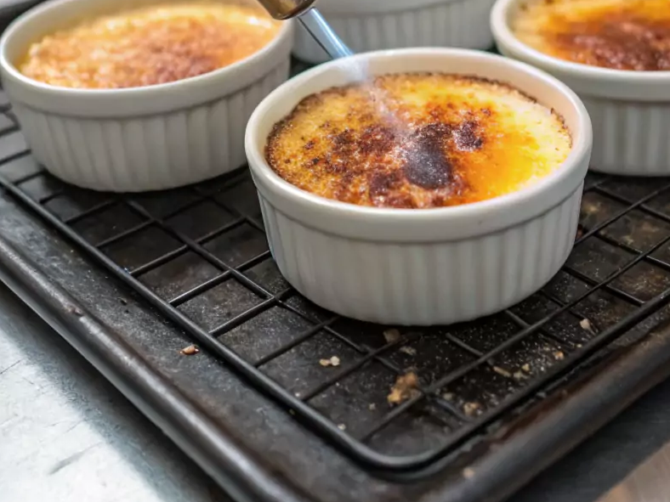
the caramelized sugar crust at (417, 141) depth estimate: 0.452 m
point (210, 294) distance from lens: 0.436 m
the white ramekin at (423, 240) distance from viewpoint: 0.406 m
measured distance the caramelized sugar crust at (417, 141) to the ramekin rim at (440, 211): 0.051 m
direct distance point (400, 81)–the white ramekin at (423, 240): 0.093 m
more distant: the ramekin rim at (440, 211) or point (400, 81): Point (400, 81)
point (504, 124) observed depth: 0.463 m
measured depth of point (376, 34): 0.563 m
